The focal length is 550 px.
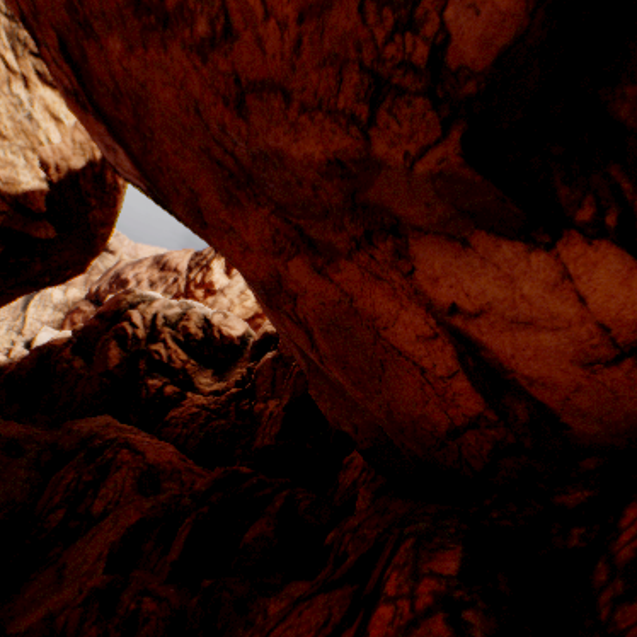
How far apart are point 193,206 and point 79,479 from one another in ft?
66.0

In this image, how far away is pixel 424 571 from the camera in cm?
484

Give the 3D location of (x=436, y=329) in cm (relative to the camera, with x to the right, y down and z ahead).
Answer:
(176, 19, 789)

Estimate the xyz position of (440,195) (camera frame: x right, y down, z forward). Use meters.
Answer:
(1.40, -1.36, 6.21)

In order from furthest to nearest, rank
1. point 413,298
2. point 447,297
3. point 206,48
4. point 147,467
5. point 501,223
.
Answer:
point 147,467, point 413,298, point 447,297, point 206,48, point 501,223

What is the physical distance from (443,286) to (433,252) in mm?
507

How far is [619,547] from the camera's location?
459 centimetres

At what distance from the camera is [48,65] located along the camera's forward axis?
9.16m

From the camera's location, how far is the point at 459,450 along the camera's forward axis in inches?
366

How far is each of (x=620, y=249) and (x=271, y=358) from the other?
28.1 metres

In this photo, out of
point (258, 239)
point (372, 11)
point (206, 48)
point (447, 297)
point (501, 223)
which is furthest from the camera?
point (258, 239)

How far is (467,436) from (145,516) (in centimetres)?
1529

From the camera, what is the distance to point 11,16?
866 inches

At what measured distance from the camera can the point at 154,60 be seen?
7284 millimetres

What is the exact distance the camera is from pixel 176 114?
25.4ft

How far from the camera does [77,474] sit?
25194 mm

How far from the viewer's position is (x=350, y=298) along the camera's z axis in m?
8.85

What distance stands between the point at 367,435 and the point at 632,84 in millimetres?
9483

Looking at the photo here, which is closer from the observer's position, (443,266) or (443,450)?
(443,266)

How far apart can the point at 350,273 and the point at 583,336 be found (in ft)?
11.7

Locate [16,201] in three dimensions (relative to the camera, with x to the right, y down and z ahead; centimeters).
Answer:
(-1239, -467, 2444)

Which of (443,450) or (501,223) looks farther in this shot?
(443,450)

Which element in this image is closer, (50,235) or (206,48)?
(206,48)
